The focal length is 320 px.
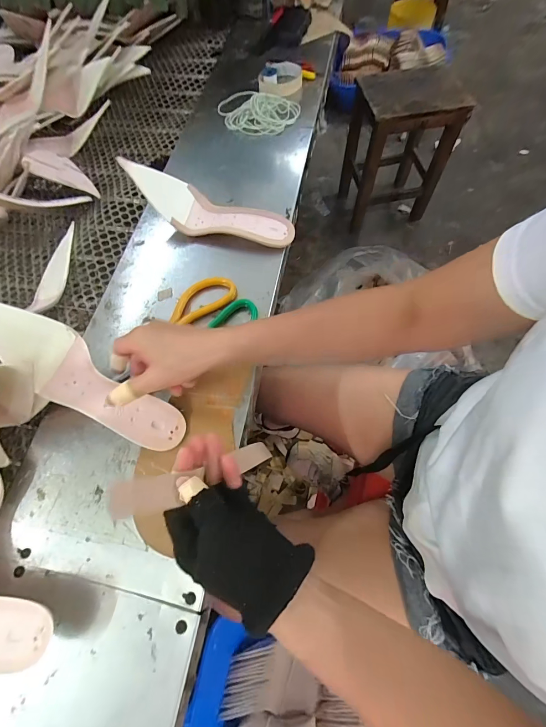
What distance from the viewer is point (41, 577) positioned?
1.027 ft

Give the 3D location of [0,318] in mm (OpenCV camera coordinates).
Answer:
(-281, -47, 329)

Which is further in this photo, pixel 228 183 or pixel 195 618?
pixel 228 183

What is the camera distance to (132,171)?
440 millimetres

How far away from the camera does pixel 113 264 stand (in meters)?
0.48

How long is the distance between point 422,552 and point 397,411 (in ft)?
0.60

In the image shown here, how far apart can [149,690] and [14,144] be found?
0.69m

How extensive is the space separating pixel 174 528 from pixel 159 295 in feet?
0.99

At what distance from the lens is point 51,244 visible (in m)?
0.52

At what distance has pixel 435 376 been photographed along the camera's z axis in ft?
1.61

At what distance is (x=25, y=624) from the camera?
265mm

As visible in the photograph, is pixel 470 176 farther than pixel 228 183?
Yes

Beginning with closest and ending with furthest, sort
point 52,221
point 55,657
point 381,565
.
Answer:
point 55,657
point 381,565
point 52,221

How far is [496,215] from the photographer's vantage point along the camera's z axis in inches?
59.82

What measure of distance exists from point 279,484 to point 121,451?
71.8 centimetres

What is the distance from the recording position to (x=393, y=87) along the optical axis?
985mm

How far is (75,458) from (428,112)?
4.169 ft

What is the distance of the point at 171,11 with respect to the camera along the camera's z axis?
25.62 inches

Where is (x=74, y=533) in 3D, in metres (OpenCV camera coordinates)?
(-0.202, 0.174, 0.325)

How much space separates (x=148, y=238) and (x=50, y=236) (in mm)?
184

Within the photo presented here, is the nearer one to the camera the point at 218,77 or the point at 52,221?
the point at 52,221

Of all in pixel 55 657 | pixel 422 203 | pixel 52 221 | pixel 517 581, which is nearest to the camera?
pixel 517 581

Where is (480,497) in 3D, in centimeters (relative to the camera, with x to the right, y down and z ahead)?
(15.4, 9.9, 23.6)
